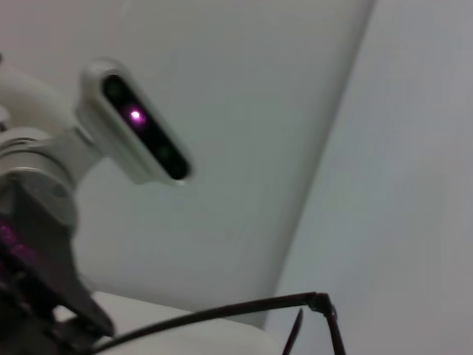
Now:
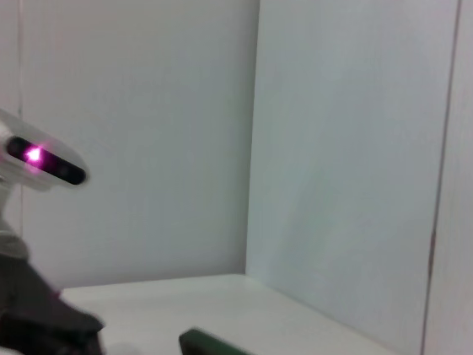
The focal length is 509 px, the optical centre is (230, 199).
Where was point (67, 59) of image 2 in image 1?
[147, 69]
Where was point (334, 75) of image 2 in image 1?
[406, 160]
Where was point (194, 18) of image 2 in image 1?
[280, 64]
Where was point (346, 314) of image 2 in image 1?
out of view
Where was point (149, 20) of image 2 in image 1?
[236, 55]
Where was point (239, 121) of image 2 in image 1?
[293, 175]
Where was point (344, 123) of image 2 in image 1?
[403, 211]
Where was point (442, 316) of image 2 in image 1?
out of view
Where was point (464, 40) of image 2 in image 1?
out of view
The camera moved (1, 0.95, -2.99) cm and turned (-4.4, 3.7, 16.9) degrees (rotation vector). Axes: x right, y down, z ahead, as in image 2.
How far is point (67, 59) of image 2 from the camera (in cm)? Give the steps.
In image 1: (147, 69)
Lens distortion: small
With the camera's turn undone = (147, 69) rotated by (4.4, -3.7, -16.9) degrees = (70, 61)
Disparity in x = 70 − 67 = 3 px, too small to triangulate
Estimated depth ≈ 68.9 cm
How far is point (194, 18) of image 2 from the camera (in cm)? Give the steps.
In image 1: (280, 64)
Lens distortion: small
With the camera's turn undone = (280, 64) rotated by (4.4, -3.7, -16.9) degrees = (200, 18)
Disparity in x = 200 − 194 = 6 px, too small to triangulate
Estimated depth ≈ 76.4 cm
